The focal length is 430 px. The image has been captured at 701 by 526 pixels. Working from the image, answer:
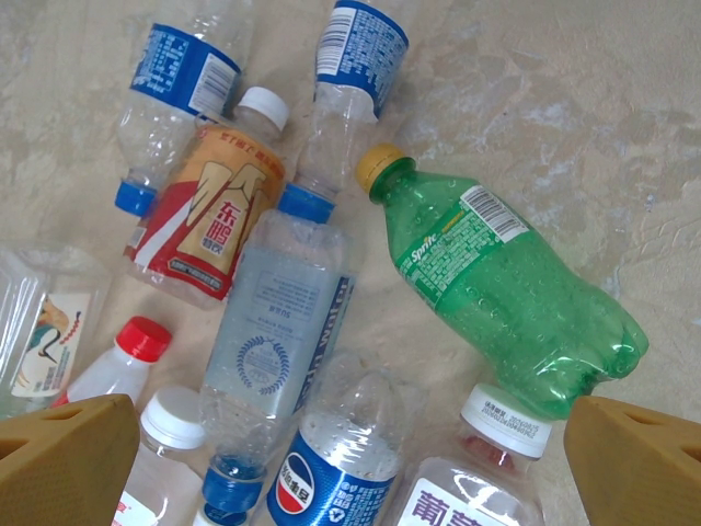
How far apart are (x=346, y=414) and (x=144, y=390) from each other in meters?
0.172

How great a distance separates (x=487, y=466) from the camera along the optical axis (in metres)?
0.199

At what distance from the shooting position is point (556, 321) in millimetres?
174

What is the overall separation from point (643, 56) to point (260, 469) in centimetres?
30.4

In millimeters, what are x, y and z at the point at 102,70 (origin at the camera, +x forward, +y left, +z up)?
(334, 192, 148)

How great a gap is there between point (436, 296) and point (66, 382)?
257 mm

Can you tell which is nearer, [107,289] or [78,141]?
[107,289]

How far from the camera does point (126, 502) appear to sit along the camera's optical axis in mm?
240

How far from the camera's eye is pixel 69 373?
0.947ft

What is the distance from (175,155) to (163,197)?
0.143 feet

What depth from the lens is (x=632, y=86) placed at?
23.0 cm

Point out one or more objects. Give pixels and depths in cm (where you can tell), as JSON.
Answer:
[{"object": "Pepsi bottle", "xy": [329, 466], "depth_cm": 19.8}, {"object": "clear bottle", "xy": [279, 329]}, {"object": "green bottle", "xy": [504, 296], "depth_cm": 18.3}, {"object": "orange bottle", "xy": [214, 208], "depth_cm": 23.0}]

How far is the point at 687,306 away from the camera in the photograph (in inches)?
8.46

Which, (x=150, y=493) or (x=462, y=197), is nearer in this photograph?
(x=462, y=197)

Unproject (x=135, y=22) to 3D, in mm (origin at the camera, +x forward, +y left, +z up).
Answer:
(329, 163, 183)

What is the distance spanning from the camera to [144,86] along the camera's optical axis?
9.85 inches

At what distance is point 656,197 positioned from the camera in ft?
0.730

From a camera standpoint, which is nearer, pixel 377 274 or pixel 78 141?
pixel 377 274
